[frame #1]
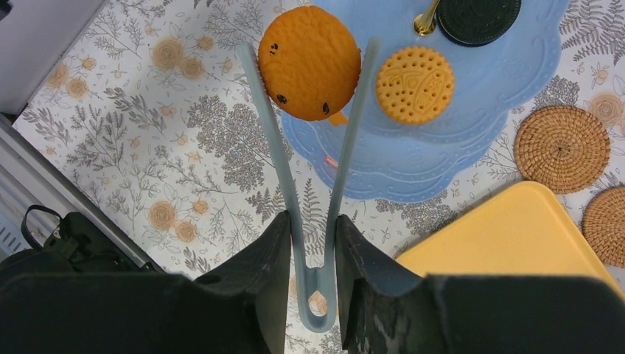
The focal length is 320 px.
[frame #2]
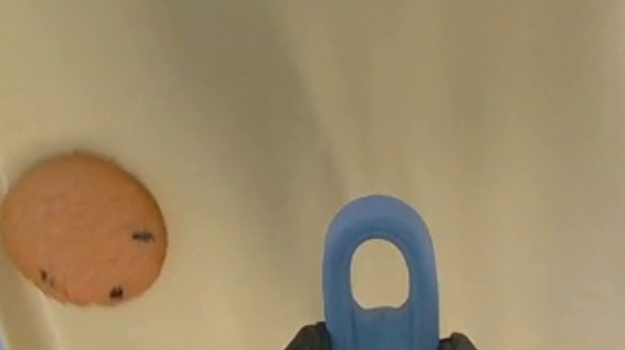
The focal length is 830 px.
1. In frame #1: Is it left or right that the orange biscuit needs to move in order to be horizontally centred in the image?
left
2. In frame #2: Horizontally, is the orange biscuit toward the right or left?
left
